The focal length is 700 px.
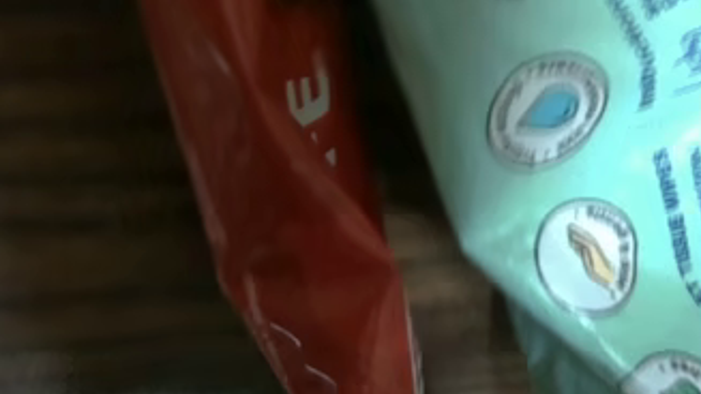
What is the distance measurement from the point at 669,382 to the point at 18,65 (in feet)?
0.26

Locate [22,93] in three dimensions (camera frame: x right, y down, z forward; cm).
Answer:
(-3.7, -1.2, 8.0)

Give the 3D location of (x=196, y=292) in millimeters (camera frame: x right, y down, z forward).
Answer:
(-20, 12, 92)

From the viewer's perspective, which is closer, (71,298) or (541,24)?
(541,24)

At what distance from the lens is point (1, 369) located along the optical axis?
0.296 feet

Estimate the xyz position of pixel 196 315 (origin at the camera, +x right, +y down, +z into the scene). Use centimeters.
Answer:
(-2.0, 1.6, 9.3)

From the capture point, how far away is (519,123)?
64 millimetres

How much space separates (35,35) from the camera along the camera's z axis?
0.257ft

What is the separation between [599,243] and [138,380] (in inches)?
2.45

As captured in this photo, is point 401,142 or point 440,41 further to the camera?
point 401,142

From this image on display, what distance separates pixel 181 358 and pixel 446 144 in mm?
50

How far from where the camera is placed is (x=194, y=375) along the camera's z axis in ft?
0.31

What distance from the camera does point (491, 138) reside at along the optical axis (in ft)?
0.21

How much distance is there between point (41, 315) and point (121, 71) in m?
0.03

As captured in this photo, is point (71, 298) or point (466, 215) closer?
point (466, 215)

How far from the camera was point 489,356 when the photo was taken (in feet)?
0.34

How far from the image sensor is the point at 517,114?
0.208ft

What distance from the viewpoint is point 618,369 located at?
2.89 inches

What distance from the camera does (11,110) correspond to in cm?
8.0

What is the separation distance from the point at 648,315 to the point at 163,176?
5.8 cm
